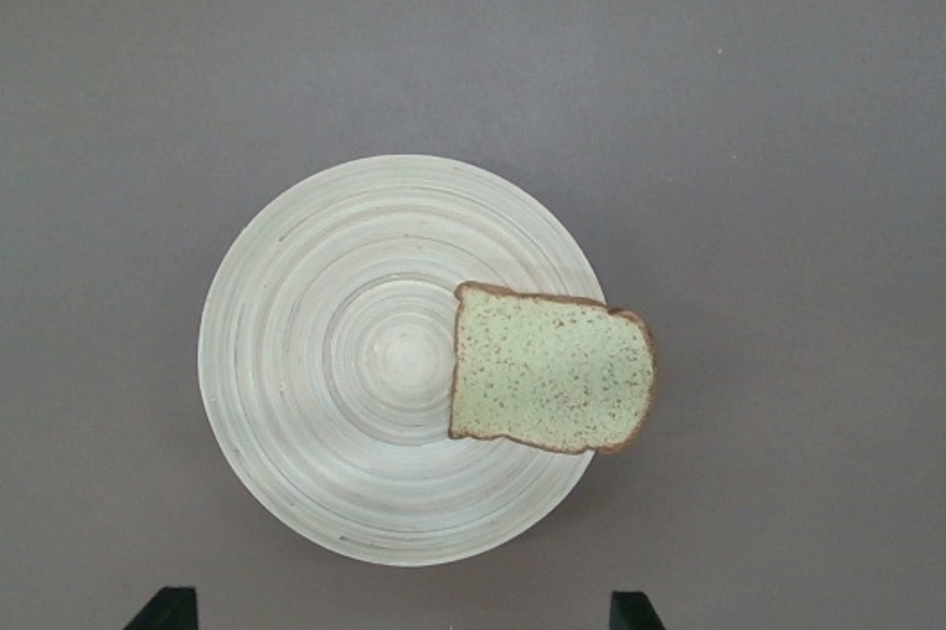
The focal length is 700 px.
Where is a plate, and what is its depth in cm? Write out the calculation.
Pixel: (328, 315)
Endpoints: (386, 562), (409, 156)
Size in the image = sqrt((409 - 386)^2 + (562 - 156)^2) = 407 px
Physical size ≈ 29.9 cm
Distance = focal length * physical size / size in the image = 700 * 29.9 / 407 = 51.4 cm
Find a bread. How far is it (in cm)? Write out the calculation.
Pixel: (551, 369)
Endpoints: (455, 359), (653, 386)
Size in the image = sqrt((653 - 455)^2 + (386 - 359)^2) = 200 px
Physical size ≈ 13.9 cm
Distance = focal length * physical size / size in the image = 700 * 13.9 / 200 = 48.6 cm
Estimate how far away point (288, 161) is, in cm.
51.5
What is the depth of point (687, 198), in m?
0.514
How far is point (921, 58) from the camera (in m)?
0.496
